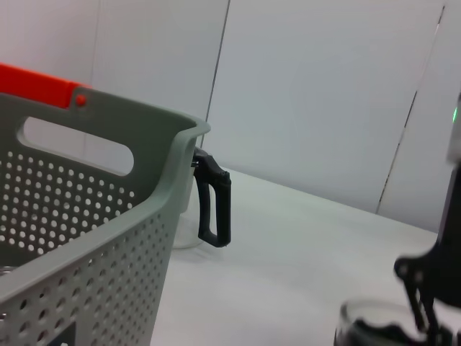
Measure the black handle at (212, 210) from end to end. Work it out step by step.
Real size ≈ 10.5 cm
Edge pixels: (212, 156), (212, 244)
Apparent size = 244 - 156 = 88 px
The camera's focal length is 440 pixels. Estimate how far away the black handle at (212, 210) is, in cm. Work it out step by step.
Distance from the camera = focal length · real size / apparent size = 440 · 10.5 / 88 = 52.5 cm
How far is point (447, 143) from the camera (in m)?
0.81
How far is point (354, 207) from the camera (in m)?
0.86
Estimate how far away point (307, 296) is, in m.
0.49
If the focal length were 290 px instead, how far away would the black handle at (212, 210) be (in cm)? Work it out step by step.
Distance from the camera = focal length · real size / apparent size = 290 · 10.5 / 88 = 34.6 cm
